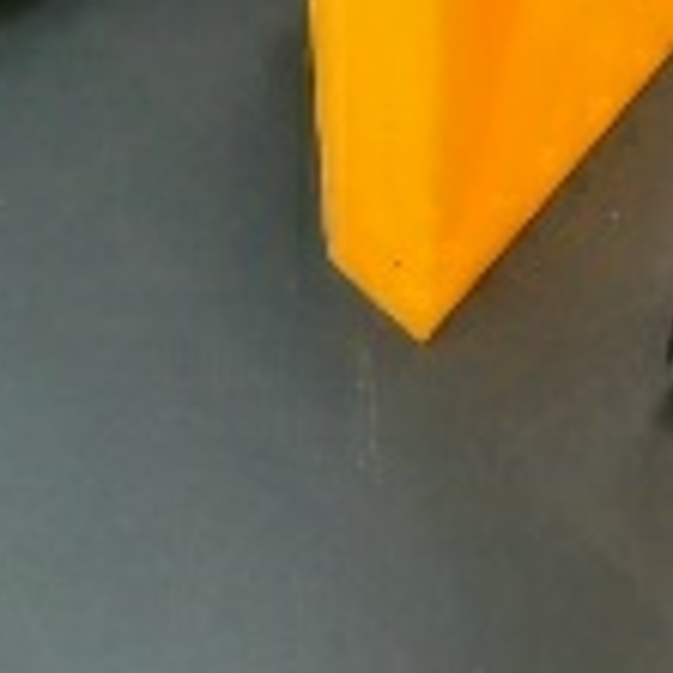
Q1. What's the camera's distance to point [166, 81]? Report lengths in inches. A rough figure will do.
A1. roughly 7 in

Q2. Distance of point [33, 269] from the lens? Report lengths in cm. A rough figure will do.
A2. roughly 15 cm

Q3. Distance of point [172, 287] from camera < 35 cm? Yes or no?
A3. yes

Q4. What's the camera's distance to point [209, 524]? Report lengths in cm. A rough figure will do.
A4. roughly 12 cm

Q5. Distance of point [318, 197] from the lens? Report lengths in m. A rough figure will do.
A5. roughly 0.15 m

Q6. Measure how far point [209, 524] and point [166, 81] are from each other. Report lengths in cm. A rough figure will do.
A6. roughly 7 cm

